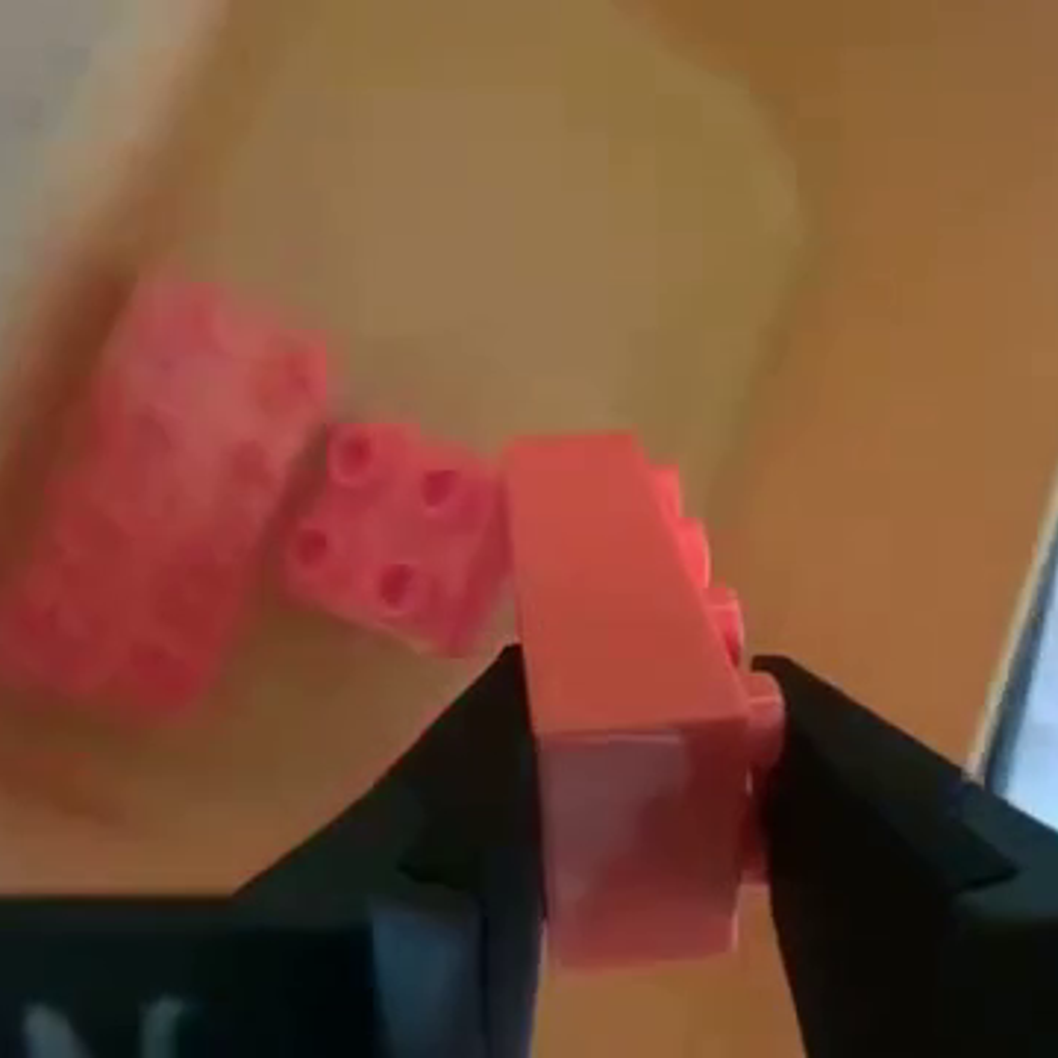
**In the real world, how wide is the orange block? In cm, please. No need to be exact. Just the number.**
2

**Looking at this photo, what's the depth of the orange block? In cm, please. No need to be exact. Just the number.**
11

